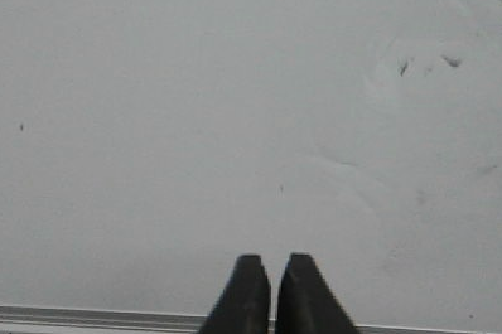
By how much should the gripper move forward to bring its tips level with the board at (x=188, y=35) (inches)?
5.1 inches

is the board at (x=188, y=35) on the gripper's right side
No

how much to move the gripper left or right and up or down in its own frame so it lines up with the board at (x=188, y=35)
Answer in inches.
Left 1.2 inches, up 0.8 inches

